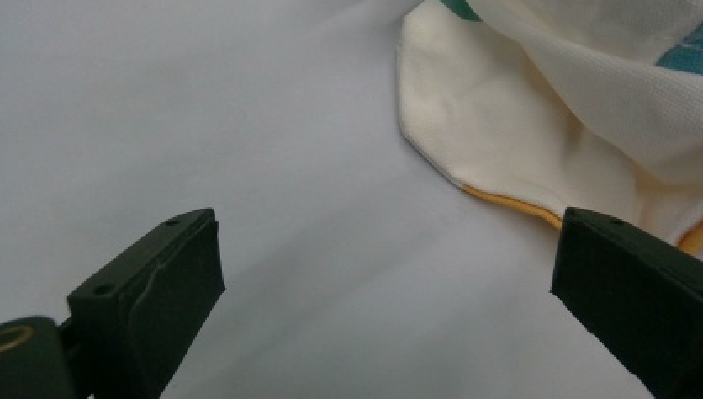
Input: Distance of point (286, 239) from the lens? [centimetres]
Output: 13.4cm
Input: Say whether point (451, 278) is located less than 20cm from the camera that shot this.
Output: yes
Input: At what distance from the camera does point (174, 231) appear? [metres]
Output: 0.078m
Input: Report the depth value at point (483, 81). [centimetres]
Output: 15.0cm
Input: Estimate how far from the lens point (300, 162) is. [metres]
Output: 0.143m
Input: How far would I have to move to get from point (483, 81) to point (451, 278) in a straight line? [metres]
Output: 0.081m
